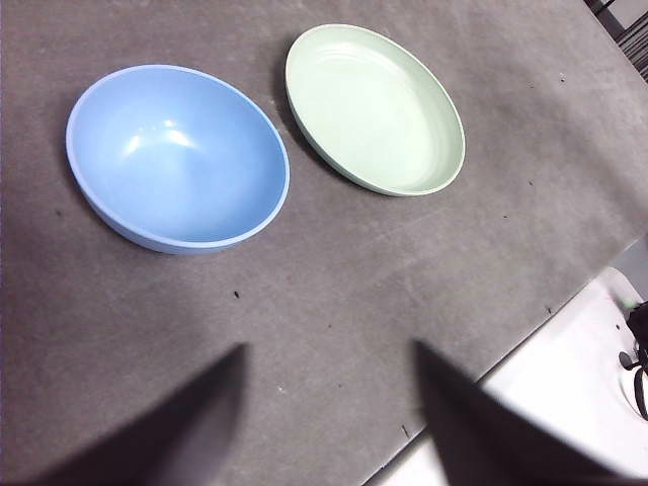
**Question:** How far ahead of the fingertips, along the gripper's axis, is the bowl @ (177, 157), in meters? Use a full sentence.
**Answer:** The axial distance from the jaws to the bowl @ (177, 157) is 0.235 m.

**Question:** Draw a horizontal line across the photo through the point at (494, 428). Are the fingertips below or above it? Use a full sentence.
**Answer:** The fingertips appear above the point at (494, 428) in the photo.

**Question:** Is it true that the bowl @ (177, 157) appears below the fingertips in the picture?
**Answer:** No.

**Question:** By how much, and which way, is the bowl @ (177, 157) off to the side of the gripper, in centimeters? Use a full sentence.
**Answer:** The lateral shift required before the jaws line up with the bowl @ (177, 157) is 11.4 cm left.

